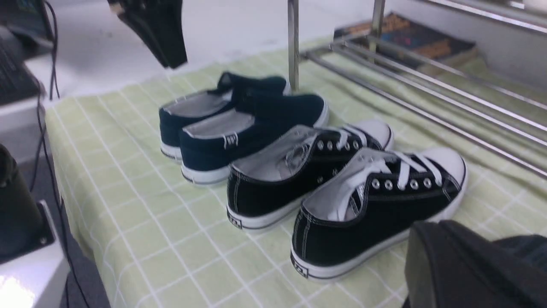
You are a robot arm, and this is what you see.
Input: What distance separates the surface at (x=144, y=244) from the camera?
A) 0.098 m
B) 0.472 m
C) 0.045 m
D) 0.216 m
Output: B) 0.472 m
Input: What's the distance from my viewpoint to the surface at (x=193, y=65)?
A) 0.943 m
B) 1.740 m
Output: A) 0.943 m
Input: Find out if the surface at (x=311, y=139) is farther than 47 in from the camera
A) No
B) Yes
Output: A) No
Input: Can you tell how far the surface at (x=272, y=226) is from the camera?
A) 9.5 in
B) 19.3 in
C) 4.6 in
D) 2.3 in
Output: B) 19.3 in
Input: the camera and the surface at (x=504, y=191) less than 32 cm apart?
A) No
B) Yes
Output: A) No
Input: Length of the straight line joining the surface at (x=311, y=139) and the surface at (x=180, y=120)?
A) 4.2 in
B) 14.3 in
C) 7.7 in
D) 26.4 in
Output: C) 7.7 in
